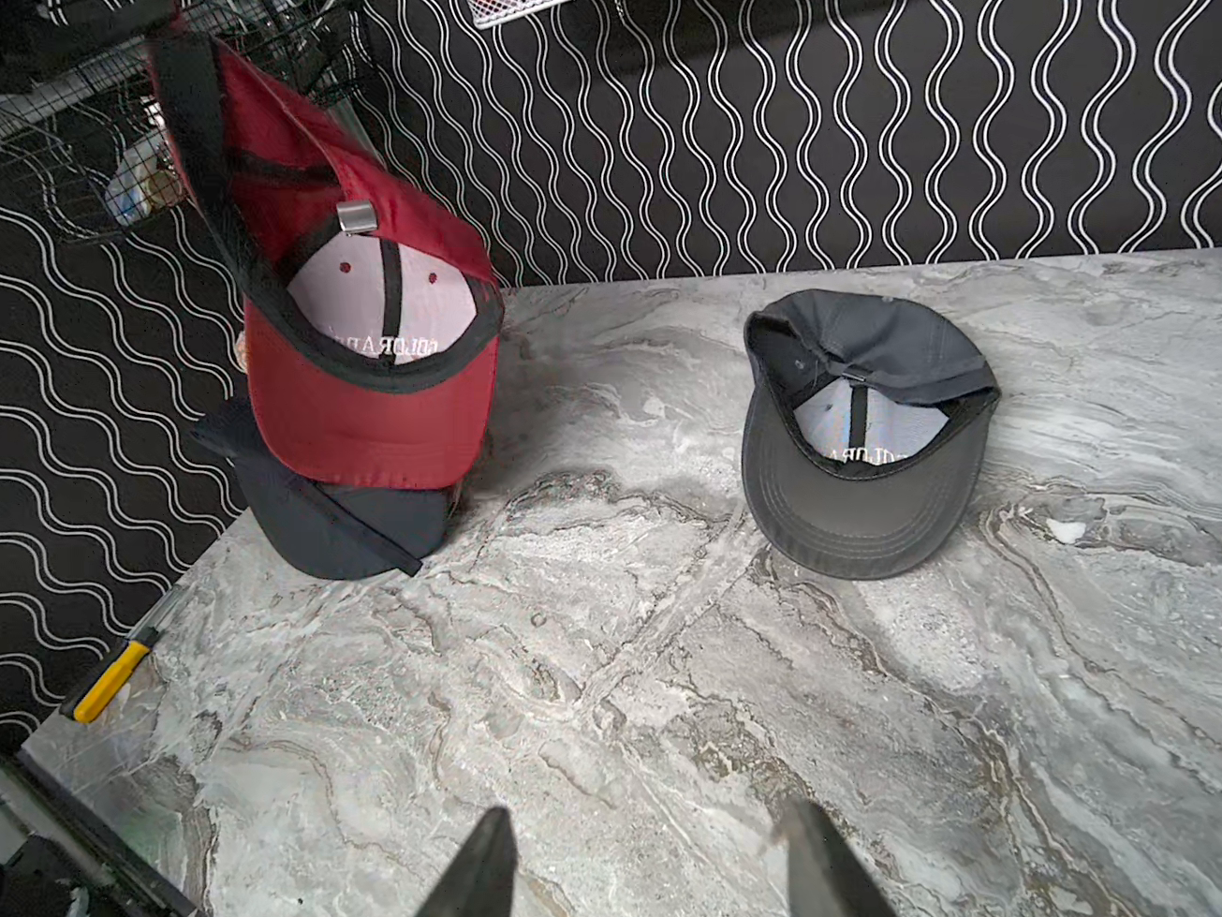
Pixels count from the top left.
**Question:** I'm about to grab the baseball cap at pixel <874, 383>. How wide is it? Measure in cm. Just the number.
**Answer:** 16.9

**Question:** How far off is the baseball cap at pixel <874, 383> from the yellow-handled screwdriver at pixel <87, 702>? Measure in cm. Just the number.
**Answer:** 74.9

